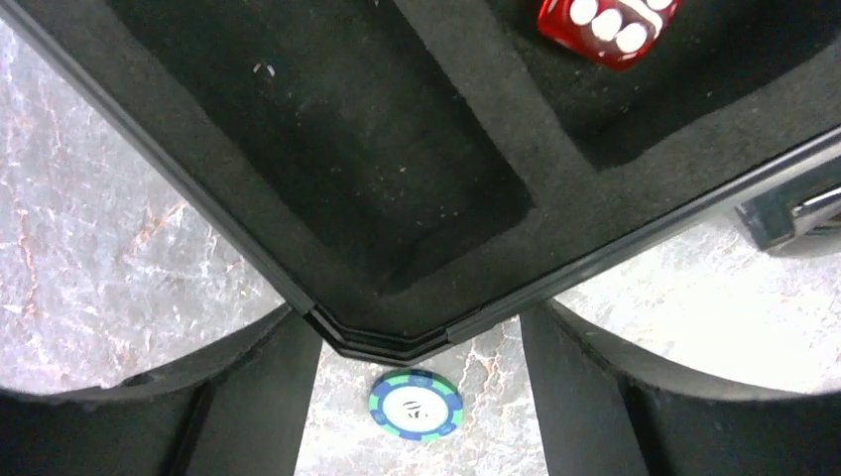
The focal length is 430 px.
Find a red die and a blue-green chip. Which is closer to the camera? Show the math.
Red die: at (608, 24), depth ~ 6.8 cm
Blue-green chip: at (417, 405), depth ~ 17.9 cm
Compare the depths: 6.8 < 17.9
Closer: red die
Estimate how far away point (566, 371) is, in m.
0.10
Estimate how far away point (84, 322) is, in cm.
18.0
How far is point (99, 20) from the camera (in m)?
0.07
